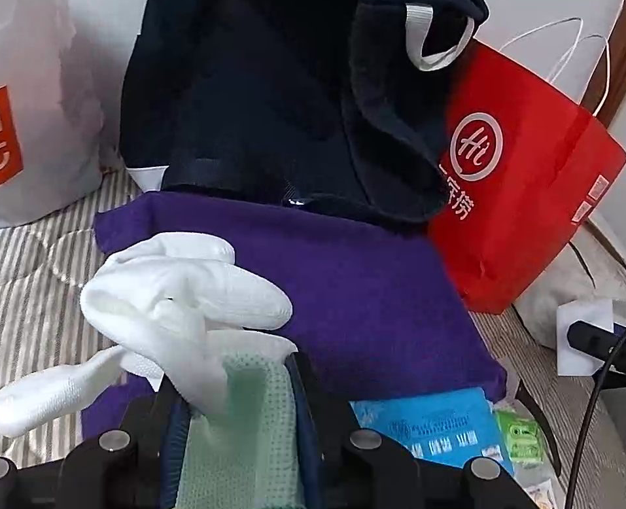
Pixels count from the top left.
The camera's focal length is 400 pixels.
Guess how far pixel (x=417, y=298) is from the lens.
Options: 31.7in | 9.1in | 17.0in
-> 17.0in
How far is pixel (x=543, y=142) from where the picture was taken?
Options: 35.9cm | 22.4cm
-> 35.9cm
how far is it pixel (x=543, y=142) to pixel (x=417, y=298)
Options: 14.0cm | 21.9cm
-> 21.9cm
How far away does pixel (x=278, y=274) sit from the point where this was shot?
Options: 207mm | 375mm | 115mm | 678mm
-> 375mm
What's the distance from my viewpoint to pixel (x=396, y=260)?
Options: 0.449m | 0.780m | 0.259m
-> 0.449m
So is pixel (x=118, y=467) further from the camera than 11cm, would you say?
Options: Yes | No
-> No
